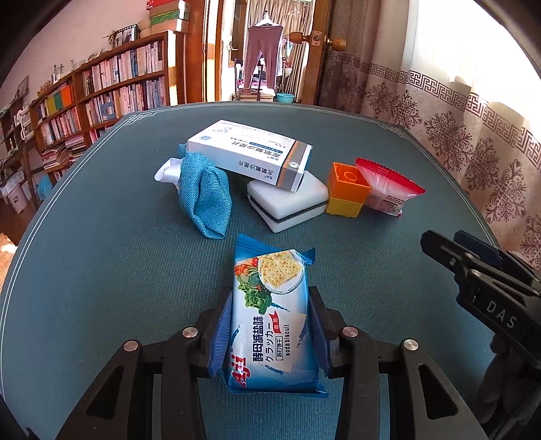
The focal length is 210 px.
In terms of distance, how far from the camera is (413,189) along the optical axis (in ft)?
0.49

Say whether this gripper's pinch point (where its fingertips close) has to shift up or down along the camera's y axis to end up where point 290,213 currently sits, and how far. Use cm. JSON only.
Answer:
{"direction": "up", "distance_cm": 5.4}

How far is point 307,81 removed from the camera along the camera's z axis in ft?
1.66

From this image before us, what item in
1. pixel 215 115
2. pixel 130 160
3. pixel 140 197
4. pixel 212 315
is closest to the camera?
pixel 212 315

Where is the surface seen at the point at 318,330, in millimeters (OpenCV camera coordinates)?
(21, 41, 86)

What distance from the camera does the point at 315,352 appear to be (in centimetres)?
8.5

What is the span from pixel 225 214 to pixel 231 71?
307.8 centimetres

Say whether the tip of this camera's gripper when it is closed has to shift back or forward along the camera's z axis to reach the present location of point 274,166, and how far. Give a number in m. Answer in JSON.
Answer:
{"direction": "forward", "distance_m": 0.021}

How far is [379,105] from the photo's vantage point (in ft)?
2.06

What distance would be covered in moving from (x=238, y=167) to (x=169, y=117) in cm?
32.7

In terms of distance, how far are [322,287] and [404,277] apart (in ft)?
0.27

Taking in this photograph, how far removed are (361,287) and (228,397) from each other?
0.12 m

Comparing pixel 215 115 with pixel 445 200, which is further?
pixel 215 115

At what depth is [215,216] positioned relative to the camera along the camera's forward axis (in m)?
0.16

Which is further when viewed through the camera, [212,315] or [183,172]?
[183,172]

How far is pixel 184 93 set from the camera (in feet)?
3.43

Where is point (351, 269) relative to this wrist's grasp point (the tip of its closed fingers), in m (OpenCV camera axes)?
(0.065, -0.009, 0.028)

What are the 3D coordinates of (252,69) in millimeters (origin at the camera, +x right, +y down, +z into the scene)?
(-239, -2101, 1956)

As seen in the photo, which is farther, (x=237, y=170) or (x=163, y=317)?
(x=237, y=170)

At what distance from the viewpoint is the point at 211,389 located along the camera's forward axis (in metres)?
0.10

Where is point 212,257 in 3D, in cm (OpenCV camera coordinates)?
(-4.6, 1.5, 15.5)

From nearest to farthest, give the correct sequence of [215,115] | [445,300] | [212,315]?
1. [212,315]
2. [445,300]
3. [215,115]

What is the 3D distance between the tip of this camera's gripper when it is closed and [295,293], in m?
0.02

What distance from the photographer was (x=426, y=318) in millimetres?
131

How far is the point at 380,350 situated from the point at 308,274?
3.46 inches

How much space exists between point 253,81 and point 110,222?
117.94 inches

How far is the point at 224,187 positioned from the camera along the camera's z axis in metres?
0.15
